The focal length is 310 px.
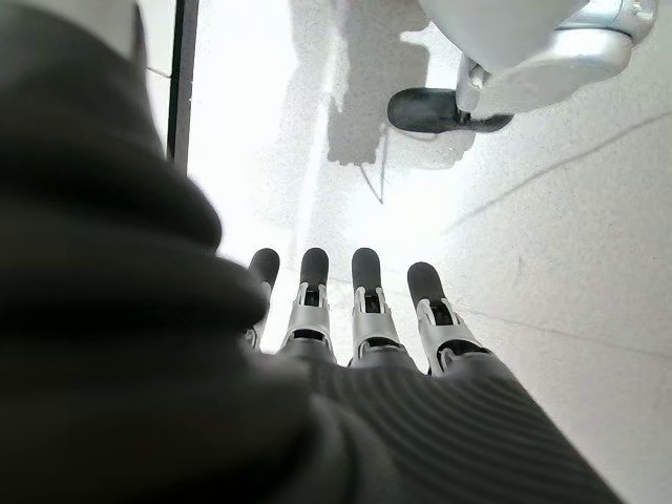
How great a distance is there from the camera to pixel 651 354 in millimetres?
542

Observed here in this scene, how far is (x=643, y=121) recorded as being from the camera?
470mm

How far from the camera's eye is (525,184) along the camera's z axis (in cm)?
52.9

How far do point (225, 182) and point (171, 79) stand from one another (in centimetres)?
19.0

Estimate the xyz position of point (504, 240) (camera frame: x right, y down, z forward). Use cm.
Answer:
(34.9, -2.6, 55.7)

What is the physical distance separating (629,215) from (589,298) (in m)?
0.152

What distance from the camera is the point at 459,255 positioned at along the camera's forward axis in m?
0.580

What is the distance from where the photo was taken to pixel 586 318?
21.88 inches

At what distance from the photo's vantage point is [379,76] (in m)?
0.537

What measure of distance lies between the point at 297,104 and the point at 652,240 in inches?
25.51

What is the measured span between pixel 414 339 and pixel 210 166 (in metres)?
0.536

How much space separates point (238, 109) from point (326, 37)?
198 mm

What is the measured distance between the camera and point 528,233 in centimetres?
54.6

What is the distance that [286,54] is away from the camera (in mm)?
552

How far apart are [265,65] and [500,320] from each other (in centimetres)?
64.3

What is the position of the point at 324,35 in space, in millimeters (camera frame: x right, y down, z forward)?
(27, -382, 537)

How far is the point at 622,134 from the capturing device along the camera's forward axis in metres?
0.481

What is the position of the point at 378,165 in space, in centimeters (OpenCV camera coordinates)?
(12.7, -16.6, 57.1)
